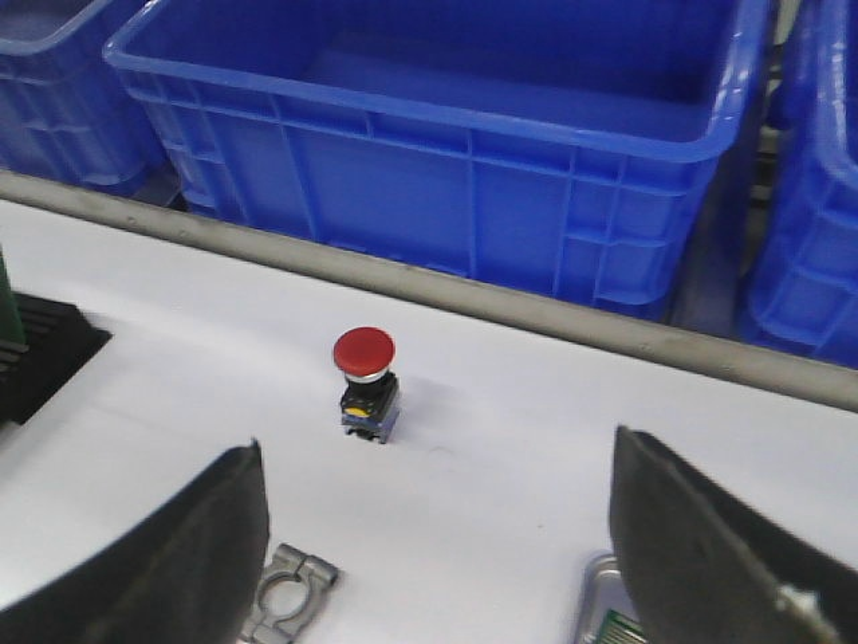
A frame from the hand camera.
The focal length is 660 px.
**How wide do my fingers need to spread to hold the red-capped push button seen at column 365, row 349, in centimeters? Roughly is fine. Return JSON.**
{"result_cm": 4}

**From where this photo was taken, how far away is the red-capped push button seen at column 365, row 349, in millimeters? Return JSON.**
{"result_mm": 401}

